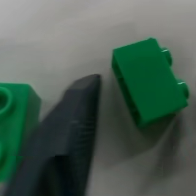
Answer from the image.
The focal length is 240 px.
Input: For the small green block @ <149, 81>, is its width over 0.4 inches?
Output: Yes.
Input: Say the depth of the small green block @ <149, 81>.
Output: 9.3 centimeters.
